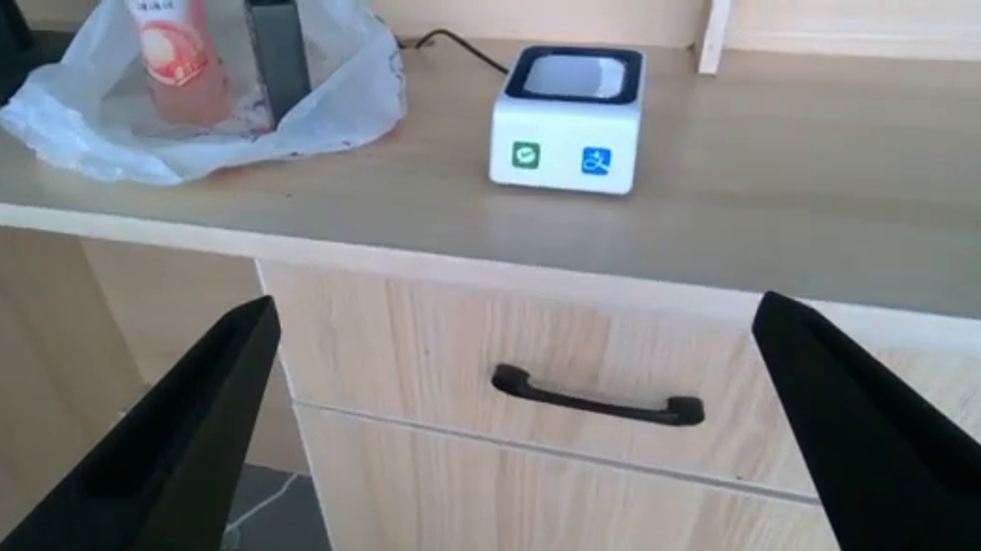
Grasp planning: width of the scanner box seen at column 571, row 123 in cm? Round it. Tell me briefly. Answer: Looks like 9 centimetres.
